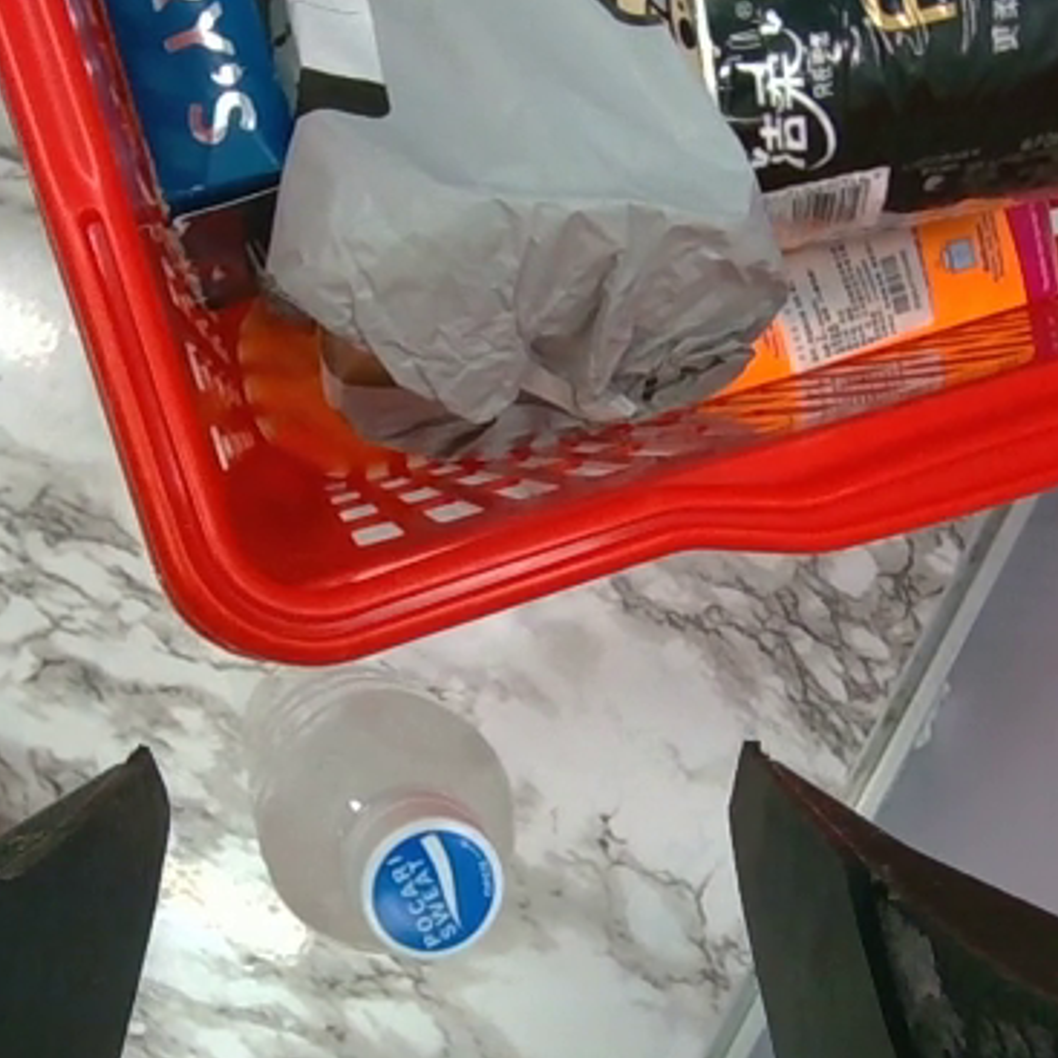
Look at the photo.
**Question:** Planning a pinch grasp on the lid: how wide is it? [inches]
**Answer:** 1 in.

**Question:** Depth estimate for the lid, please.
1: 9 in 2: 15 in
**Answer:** 1: 9 in

